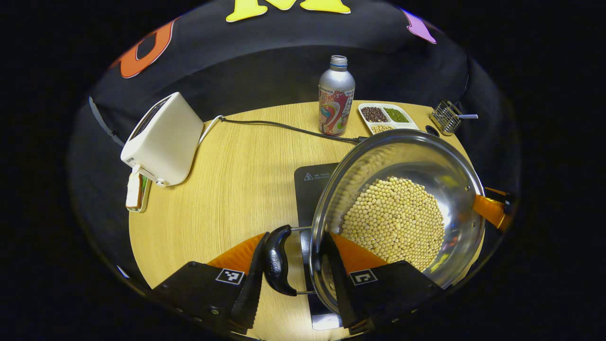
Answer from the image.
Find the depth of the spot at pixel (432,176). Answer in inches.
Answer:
Approximately 6.5 inches.
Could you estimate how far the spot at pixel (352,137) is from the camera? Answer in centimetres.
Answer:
Looks like 29.7 centimetres.
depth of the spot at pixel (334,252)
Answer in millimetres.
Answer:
101 millimetres.
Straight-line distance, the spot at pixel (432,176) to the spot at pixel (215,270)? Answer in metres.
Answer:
Estimated: 0.276 metres.
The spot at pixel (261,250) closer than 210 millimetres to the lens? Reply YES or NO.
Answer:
YES
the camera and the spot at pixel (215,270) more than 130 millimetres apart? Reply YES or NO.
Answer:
NO
